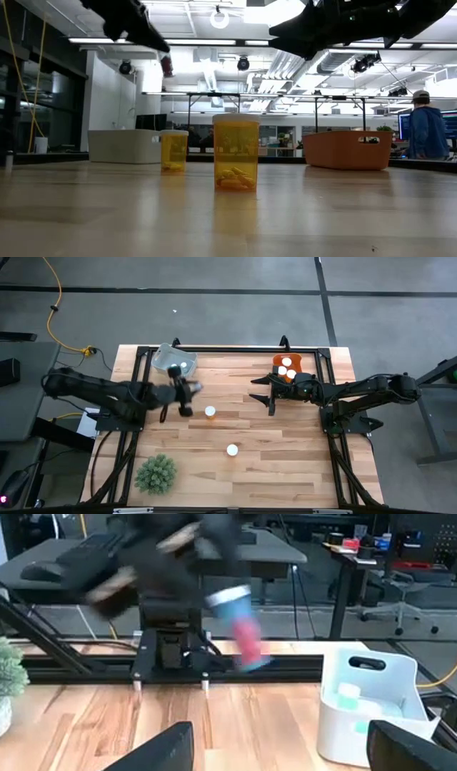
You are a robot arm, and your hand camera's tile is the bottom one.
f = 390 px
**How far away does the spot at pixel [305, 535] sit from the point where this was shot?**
341.5 cm

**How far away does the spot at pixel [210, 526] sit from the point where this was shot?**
31.0 cm

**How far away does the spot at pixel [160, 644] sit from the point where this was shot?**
63.3 cm

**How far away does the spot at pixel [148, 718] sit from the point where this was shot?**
54.3 cm

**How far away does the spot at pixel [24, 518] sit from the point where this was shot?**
345.5 cm

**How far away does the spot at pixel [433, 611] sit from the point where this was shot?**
349.4 cm

